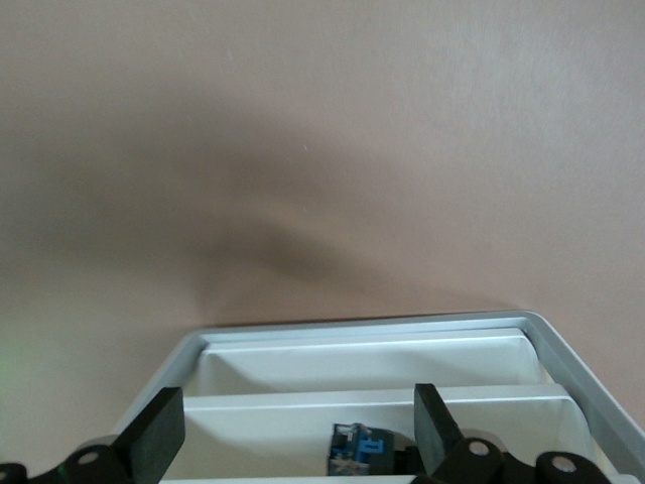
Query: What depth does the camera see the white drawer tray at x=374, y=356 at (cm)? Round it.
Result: 30 cm
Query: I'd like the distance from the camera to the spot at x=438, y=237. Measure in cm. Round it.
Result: 29 cm
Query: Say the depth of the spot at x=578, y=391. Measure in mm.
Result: 222 mm
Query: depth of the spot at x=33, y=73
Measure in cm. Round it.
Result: 28 cm
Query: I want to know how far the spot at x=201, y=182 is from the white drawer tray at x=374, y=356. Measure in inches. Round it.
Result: 7 in
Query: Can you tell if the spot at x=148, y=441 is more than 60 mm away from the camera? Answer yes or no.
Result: yes
